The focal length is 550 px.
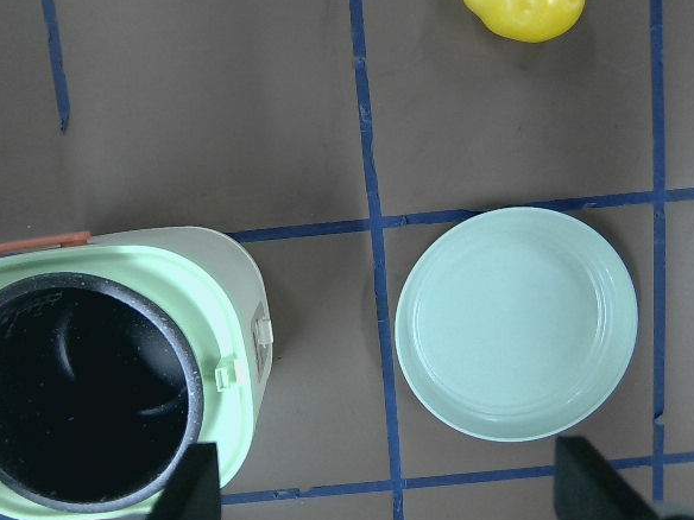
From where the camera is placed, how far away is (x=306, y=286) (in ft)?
1.549

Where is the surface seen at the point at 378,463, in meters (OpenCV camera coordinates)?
(0.029, 0.185, 0.501)

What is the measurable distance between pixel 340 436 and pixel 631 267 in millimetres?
294

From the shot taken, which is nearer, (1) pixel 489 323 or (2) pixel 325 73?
(2) pixel 325 73

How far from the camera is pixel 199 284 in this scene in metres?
0.305

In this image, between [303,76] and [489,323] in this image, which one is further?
[489,323]

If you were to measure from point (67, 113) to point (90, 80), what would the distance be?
3.4 cm

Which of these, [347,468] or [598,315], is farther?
[347,468]

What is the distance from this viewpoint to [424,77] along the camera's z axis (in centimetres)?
44.2

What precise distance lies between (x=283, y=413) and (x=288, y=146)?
0.769 ft

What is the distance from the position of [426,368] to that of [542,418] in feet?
0.370

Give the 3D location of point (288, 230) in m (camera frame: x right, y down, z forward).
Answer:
(-0.050, -0.025, 0.463)

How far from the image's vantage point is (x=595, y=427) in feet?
1.628

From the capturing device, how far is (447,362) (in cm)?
47.2

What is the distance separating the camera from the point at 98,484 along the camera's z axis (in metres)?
0.325

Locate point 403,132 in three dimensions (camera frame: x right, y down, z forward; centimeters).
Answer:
(4.6, -10.5, 45.0)

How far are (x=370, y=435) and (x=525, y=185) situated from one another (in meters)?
0.257

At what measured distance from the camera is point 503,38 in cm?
43.6

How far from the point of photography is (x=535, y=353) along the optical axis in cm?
47.6

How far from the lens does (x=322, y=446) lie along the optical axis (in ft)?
1.634

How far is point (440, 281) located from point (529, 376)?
0.118m
